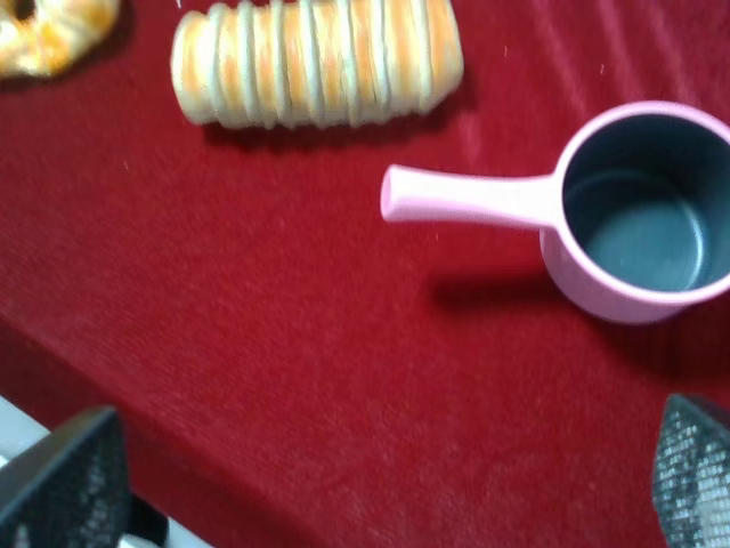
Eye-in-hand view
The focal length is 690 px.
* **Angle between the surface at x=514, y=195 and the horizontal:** 13°
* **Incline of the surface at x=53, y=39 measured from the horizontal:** 32°
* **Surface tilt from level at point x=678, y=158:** 86°
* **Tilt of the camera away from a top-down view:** 15°
